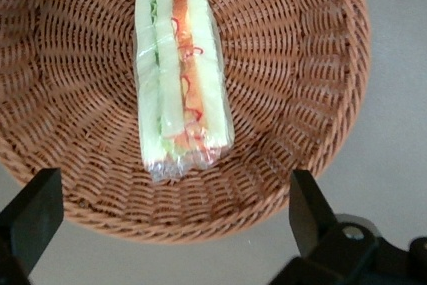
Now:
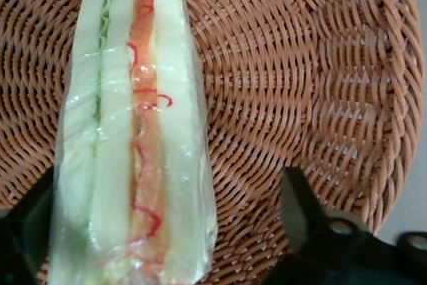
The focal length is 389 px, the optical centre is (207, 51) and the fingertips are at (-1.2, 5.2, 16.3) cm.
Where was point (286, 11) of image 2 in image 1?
out of view
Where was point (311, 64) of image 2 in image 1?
[296, 30]
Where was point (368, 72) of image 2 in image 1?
[333, 32]
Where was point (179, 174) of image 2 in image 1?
[210, 91]
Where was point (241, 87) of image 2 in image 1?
[246, 48]
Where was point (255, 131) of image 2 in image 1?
[258, 80]
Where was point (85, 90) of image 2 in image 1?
[148, 47]
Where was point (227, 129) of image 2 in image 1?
[238, 79]
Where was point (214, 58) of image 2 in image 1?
[227, 29]
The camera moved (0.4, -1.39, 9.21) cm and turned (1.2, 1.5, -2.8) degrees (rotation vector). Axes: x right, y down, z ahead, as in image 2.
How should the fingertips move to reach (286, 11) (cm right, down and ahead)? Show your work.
Same point in image 1: out of view, so can't triangulate
Depth ≈ 22.0 cm
Right of the camera = (x - centre x) × depth / focal length = (286 - 207) × 22.0 / 389 = 4.5 cm
Down from the camera = (y - centre y) × depth / focal length = (11 - 51) × 22.0 / 389 = -2.3 cm
From the fingertips = (right, down, depth) - fingertips = (4.5, -2.3, 22.0) - (-1.2, 5.2, 16.3) = (5.7, -7.5, 5.7) cm
Between the fingers? no
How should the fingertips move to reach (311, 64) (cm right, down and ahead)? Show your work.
Same point in image 1: (296, 30)
Lens distortion: small
Corrected for the turn = (296, 30) rotated by (-1.2, -1.5, 2.8) degrees = (286, 42)
Disparity in x = 286 - 311 = -25 px
Pixels from centre = 286 - 207 = 79 px
Depth = (focal length × move right - pixels from centre × move ahead) / disparity = (389 × 0.4 - 79 × 9.21) / (-25) = (155.6 - 727.59) / (-25) = -571.99 / (-25) = 22.9 cm
Right of the camera = (x - centre x) × depth / focal length = (311 - 207) × 22.9 / 389 = 6.1 cm
Down from the camera = (y - centre y) × depth / focal length = (64 - 51) × 22.9 / 389 = 0.8 cm
From the fingertips = (right, down, depth) - fingertips = (6.1, 0.8, 22.9) - (-1.2, 5.2, 16.3) = (7.3, -4.4, 6.6) cm
Between the fingers? no
